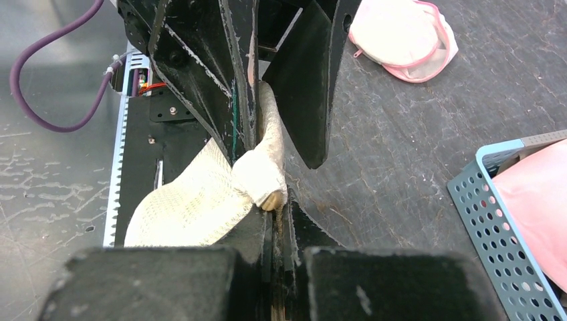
| required lateral move for the pink fabric at <530, 185> | right |
| tool tip to the pink fabric at <530, 185> along axis | 10.2 cm |
